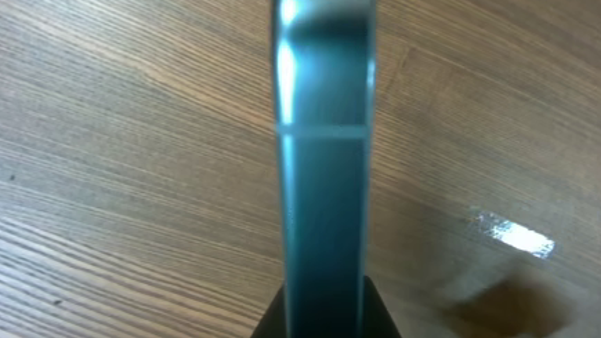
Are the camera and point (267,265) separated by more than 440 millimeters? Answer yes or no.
No
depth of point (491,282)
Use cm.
37.0
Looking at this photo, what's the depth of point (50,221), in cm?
32.2
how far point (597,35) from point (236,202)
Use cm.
30.9
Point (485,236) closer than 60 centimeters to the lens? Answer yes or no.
Yes
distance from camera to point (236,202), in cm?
33.2
